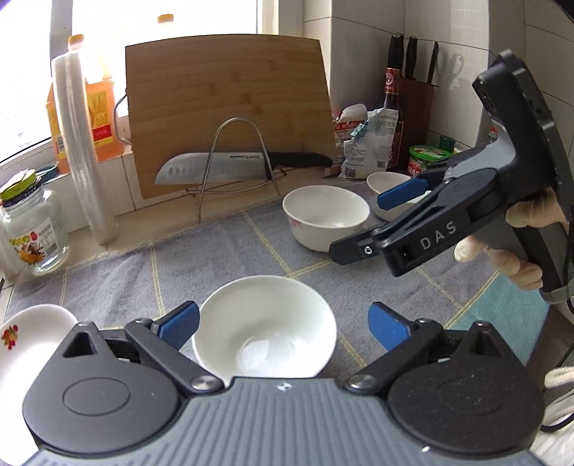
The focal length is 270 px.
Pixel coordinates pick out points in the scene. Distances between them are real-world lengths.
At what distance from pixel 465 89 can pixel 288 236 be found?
54.8cm

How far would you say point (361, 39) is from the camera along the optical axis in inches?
18.77

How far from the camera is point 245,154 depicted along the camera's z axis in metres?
0.40

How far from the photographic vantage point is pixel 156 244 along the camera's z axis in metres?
0.36

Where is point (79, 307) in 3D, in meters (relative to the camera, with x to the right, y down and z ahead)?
(-0.257, 0.082, 0.255)

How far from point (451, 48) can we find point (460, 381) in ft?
2.35

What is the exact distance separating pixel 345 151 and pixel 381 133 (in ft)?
0.29

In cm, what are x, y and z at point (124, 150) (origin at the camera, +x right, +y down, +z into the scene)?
(-28.9, -16.4, 40.3)

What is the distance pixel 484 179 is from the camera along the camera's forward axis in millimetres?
112

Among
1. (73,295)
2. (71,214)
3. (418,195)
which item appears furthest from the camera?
(71,214)

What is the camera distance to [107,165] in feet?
1.23

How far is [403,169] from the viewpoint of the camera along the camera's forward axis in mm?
609

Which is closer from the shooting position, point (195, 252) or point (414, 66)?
point (195, 252)

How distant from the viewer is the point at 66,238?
34.0cm

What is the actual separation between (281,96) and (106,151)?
321 mm

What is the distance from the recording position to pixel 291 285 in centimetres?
23.5

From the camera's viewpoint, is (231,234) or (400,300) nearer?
(400,300)

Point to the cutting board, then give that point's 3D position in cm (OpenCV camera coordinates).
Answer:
(230,108), at (-8.6, -21.2, 38.3)

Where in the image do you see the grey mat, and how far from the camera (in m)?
(108, 276), 0.300 m
